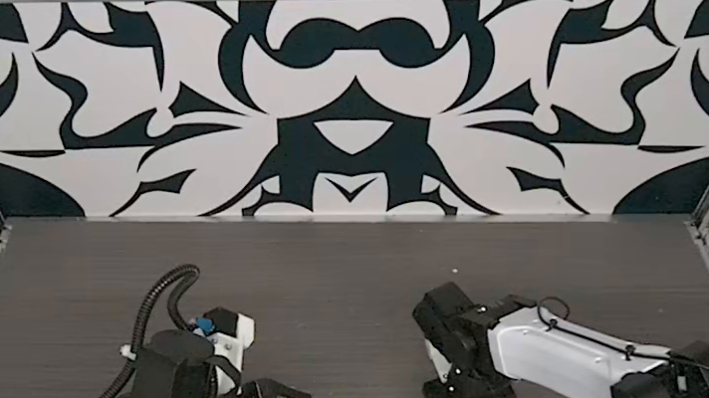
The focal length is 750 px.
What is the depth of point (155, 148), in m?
1.172
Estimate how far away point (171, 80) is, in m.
1.080
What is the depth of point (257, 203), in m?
1.256
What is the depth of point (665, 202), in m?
1.254
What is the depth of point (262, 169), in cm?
119.9
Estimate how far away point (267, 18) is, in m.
1.007
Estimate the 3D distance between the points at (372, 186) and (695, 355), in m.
0.723
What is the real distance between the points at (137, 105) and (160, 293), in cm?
58.0
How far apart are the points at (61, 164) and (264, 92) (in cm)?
34.6
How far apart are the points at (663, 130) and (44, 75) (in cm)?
91.9
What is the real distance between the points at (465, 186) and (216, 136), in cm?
40.9
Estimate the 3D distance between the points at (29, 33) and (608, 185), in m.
0.906
